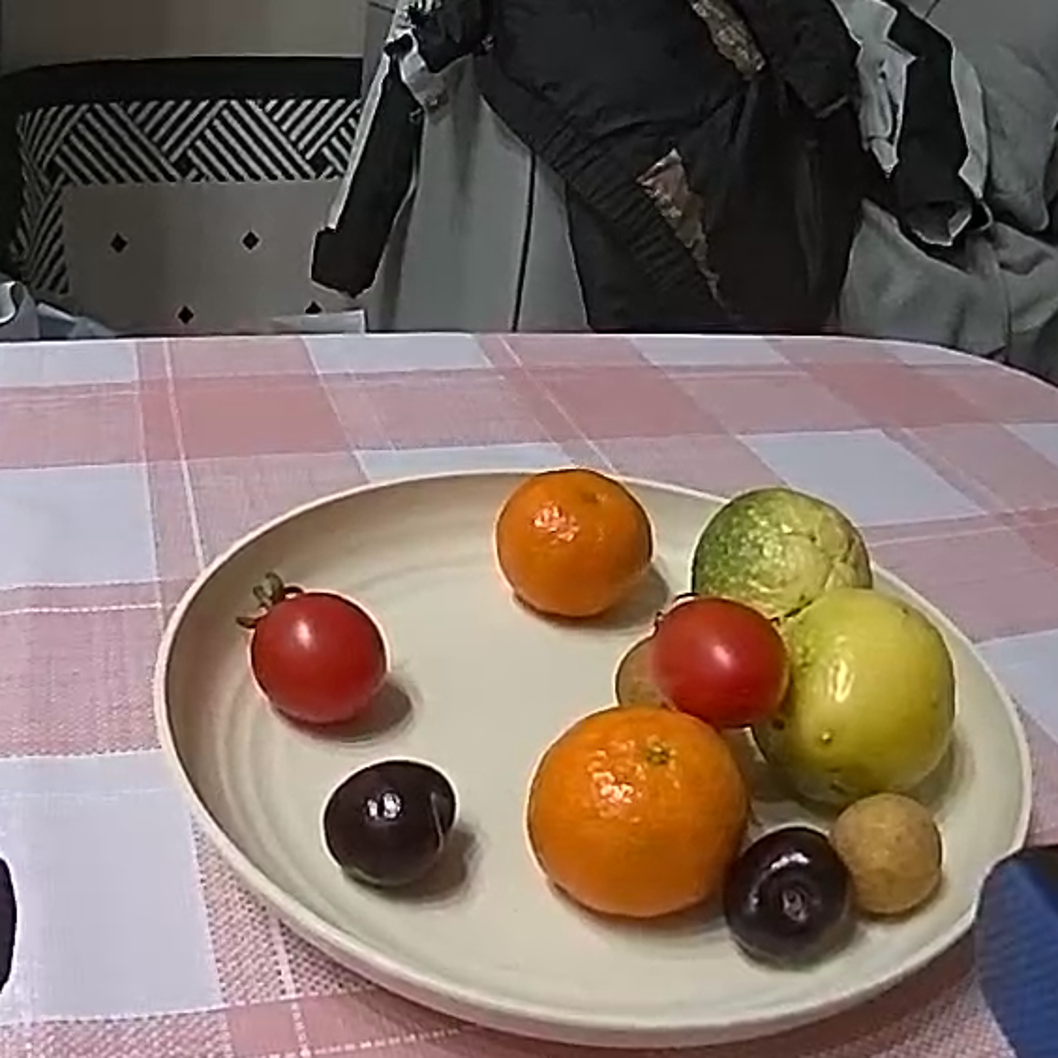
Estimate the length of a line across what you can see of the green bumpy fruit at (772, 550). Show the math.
True span ≈ 4.5 cm
Edges: (704, 528), (872, 583)
Apparent span = √((872 - 704)² + (583 - 528)²) = 177 px
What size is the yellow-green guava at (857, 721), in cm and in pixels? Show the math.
True span ≈ 4.8 cm
Edges: (837, 809), (887, 593)
Apparent span = √((887 - 837)² + (809 - 593)²) = 222 px
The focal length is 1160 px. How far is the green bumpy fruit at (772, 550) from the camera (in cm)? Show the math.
Distance from the camera = focal length · true span / apparent span = 1160 · 4.5 / 177 = 29.5 cm
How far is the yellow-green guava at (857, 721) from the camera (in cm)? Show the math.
Distance from the camera = focal length · true span / apparent span = 1160 · 4.8 / 222 = 25.1 cm
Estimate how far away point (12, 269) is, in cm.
148.7
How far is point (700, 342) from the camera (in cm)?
54.6
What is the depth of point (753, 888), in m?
0.206
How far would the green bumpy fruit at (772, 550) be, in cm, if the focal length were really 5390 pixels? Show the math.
Distance from the camera = focal length · true span / apparent span = 5390 · 4.5 / 177 = 137.0 cm
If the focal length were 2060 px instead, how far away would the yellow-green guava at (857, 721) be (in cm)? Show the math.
Distance from the camera = focal length · true span / apparent span = 2060 · 4.8 / 222 = 44.5 cm
